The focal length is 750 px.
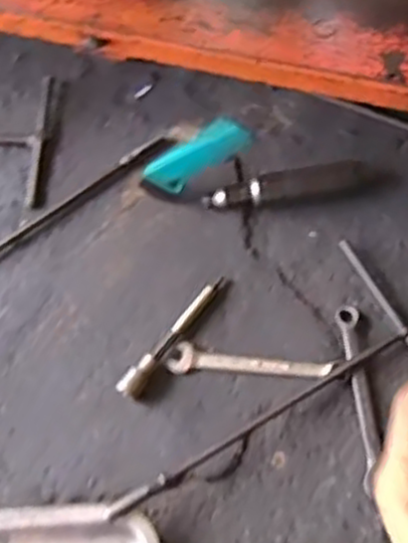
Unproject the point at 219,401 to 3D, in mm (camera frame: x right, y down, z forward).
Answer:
(14, 110, 682)

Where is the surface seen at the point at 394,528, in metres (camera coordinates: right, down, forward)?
(0.093, 0.122, 0.385)

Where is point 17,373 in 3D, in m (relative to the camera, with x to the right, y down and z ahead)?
(-0.166, 0.088, 0.698)

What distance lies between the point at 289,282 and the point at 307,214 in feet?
0.243

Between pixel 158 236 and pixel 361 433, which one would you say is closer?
pixel 361 433

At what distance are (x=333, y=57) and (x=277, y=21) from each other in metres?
0.059

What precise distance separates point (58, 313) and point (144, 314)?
80mm

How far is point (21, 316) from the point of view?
2.343ft

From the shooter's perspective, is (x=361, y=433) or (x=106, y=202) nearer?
(x=361, y=433)

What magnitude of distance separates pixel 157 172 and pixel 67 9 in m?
0.170

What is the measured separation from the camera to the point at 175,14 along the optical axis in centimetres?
61.6

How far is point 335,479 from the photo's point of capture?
2.145ft

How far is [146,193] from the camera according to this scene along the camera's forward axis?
2.427 ft

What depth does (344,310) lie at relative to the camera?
0.698 meters

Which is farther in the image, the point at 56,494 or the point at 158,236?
the point at 158,236

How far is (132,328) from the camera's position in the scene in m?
0.706

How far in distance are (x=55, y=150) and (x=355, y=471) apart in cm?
41.9

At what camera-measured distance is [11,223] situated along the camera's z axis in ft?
2.454

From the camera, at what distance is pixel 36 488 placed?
66.1cm

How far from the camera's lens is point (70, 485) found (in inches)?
25.97

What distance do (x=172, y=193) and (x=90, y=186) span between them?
0.301ft
